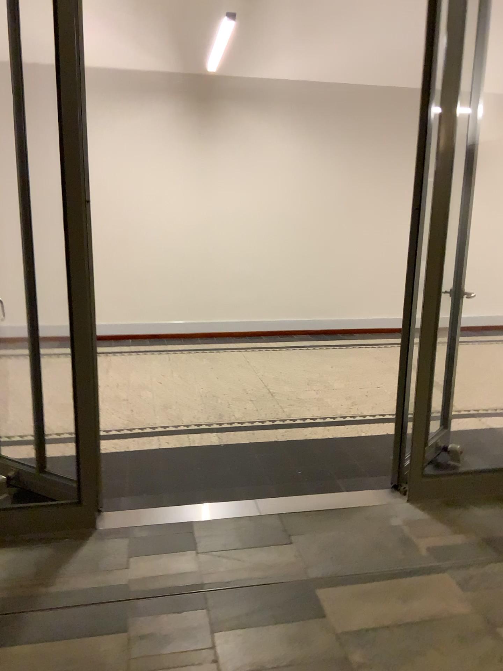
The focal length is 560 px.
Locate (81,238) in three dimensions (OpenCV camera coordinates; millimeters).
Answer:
(-752, -398, 2475)

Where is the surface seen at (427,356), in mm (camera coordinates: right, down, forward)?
(932, 150, 2939)

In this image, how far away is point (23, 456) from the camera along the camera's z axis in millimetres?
3424

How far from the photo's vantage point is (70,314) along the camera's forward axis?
2502 mm

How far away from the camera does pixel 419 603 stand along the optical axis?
2258mm

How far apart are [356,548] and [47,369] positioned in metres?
2.13

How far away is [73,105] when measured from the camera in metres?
2.41

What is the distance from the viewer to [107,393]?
14.7 ft

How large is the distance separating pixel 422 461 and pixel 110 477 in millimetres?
1737

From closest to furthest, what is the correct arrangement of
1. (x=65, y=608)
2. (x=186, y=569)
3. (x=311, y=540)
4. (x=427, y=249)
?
(x=65, y=608), (x=186, y=569), (x=311, y=540), (x=427, y=249)

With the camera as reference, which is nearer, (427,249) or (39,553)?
(39,553)

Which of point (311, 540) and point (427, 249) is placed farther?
point (427, 249)

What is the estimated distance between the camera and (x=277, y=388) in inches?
189

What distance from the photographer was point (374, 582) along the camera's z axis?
237 centimetres

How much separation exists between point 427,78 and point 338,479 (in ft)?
7.19

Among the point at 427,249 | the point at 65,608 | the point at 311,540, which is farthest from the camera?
the point at 427,249

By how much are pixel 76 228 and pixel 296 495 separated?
5.90 ft

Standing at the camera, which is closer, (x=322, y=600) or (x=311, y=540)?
(x=322, y=600)

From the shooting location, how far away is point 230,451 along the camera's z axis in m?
3.60

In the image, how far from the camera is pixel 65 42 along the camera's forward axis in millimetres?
2475

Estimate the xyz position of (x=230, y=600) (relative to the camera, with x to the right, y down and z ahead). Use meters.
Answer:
(-0.08, 1.08, 2.22)

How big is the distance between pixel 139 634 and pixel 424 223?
2.23 m

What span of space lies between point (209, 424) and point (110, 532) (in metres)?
1.42
